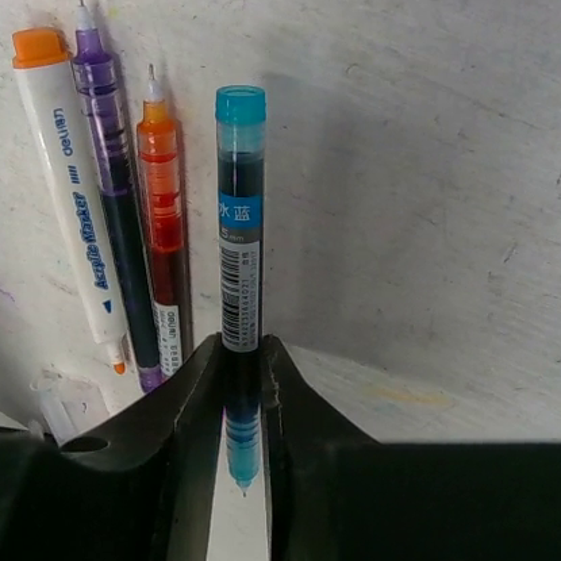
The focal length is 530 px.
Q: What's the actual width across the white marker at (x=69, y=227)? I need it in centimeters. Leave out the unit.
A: 1.3
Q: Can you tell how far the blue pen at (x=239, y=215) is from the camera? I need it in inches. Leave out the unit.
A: 4.6
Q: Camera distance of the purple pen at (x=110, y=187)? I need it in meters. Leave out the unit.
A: 0.138
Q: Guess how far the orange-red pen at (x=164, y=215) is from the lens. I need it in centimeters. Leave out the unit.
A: 13.6
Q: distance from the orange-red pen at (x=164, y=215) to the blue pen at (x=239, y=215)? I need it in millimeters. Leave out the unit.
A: 27
